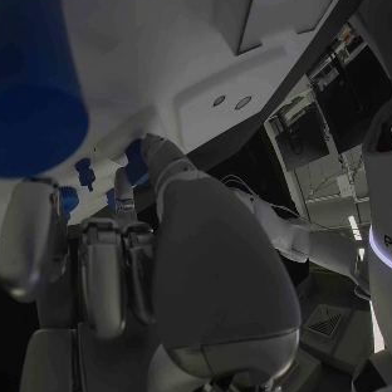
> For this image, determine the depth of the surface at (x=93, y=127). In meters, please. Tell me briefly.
In this image, the depth of the surface at (x=93, y=127) is roughly 0.093 m.
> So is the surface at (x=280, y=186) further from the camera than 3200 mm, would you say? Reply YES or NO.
NO
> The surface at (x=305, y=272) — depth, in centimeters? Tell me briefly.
Relative to the camera, the surface at (x=305, y=272) sits at a depth of 134.4 cm.
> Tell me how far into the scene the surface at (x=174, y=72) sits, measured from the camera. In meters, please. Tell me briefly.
Seen from the camera, the surface at (x=174, y=72) lies at a depth of 0.096 m.
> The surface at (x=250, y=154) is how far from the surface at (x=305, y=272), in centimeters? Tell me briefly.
Straight-line distance, the surface at (x=305, y=272) to the surface at (x=250, y=154): 99.8 cm.
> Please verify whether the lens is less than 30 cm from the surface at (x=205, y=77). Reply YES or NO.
YES
